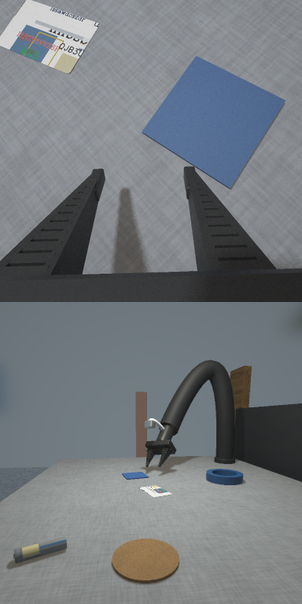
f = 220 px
* **the tile seen at (213,120)/the card seen at (48,35) closer to camera:** The tile.
* **the tile seen at (213,120) ↔ the card seen at (48,35) distance:** 0.17 m.
* **the spot at pixel (102,34) range from camera:** 0.20 m.
